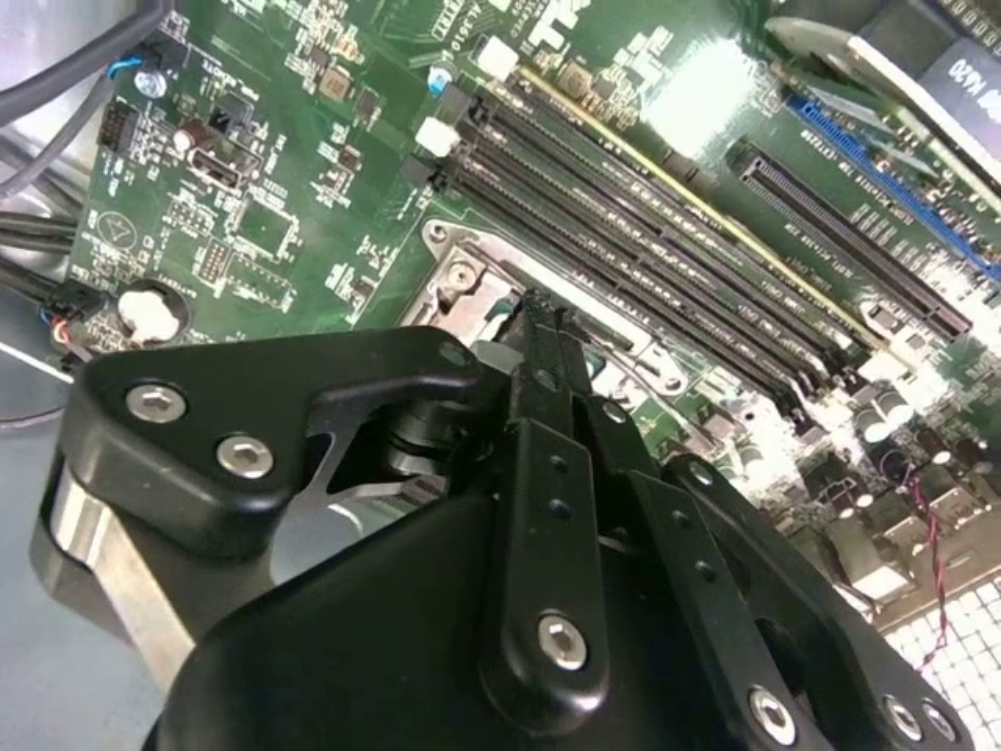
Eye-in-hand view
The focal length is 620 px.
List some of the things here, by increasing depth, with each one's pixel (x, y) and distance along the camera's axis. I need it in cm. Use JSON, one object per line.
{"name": "black cable", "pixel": [50, 89], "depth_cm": 13.5}
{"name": "black cable", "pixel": [102, 91], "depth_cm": 14.2}
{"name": "green motherboard", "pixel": [269, 185], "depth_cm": 18.3}
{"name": "black cable", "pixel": [49, 185], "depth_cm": 20.1}
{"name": "black cable", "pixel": [27, 221], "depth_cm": 20.6}
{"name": "black cable", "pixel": [44, 244], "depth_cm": 20.9}

